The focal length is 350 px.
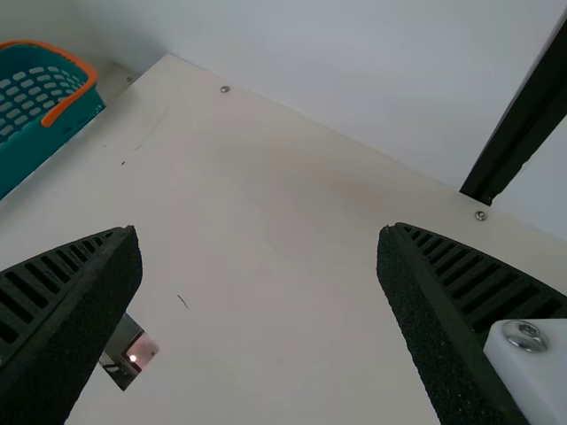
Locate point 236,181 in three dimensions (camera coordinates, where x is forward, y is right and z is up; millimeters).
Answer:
(503, -68, 45)

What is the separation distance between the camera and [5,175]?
0.525 m

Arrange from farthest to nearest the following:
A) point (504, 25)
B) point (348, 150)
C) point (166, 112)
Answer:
point (166, 112) → point (348, 150) → point (504, 25)

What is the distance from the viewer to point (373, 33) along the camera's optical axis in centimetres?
34.7

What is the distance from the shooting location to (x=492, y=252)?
0.408 meters

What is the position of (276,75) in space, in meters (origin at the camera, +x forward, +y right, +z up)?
(0.503, -0.011, 0.198)

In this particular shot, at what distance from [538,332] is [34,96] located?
35.15 inches

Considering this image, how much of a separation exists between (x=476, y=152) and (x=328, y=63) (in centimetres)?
19.9

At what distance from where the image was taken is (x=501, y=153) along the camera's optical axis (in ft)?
1.185

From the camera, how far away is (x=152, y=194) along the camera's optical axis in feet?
1.685

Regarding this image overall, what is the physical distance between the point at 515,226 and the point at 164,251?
44.5 cm

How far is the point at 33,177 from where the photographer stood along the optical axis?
0.562 metres

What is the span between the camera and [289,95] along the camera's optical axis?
0.522 m

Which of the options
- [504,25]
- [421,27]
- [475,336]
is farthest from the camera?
[421,27]

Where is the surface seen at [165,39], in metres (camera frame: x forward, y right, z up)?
(0.627, -0.216, 0.314)

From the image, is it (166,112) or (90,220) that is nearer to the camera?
(90,220)

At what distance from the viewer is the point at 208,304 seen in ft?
1.399

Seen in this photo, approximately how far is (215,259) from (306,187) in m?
0.156

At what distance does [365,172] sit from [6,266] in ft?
1.729

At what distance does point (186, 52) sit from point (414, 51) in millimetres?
430

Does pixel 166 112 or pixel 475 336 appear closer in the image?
pixel 475 336

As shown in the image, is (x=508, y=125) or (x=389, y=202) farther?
(x=389, y=202)

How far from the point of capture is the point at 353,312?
1.309ft
